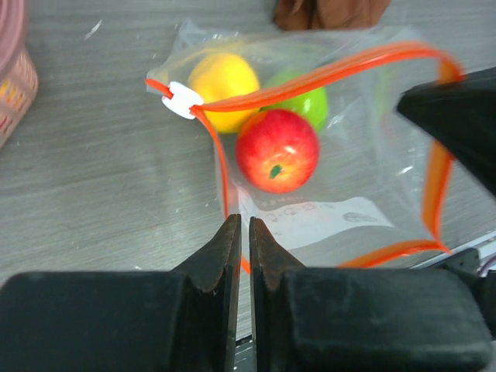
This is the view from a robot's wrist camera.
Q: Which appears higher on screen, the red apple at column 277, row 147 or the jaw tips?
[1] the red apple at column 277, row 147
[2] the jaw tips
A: 1
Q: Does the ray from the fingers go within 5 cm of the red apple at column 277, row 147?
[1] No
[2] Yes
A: 1
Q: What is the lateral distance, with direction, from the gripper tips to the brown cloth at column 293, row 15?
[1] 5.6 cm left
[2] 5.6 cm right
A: 2
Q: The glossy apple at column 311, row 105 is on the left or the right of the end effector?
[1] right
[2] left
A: 1
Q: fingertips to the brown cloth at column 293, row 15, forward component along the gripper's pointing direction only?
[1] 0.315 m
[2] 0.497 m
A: 1
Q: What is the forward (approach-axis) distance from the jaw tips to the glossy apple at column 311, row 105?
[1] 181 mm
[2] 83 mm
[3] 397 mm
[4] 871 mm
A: 1
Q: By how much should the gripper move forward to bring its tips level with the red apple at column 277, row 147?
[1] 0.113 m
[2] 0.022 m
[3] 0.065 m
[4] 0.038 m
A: 1
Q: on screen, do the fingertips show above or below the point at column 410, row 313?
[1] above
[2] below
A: 1
